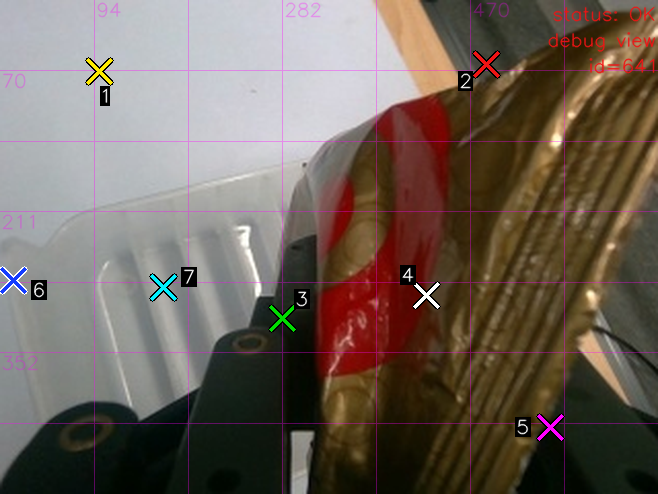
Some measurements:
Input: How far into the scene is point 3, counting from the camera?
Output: The distance from the camera to point 3 is 90 millimeters.
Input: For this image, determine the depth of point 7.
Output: The z-distance from the camera to point 7 is 269 millimeters.
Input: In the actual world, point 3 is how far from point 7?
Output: Taking depth into account, point 3 and point 7 are 201 millimeters apart.
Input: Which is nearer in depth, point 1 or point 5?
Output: Between point 1 and point 5, the one more in the foreground is point 5.
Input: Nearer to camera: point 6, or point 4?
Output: Weighing point 6 against point 4 for camera distance, the nearer is point 4.
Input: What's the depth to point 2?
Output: In this image, the depth of point 2 is roughly 1273 millimeters.
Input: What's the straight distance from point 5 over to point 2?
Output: The direct distance between point 5 and point 2 works out to 1393 millimeters.
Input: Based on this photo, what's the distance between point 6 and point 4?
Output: The distance separating point 6 and point 4 is roughly 178 millimeters.
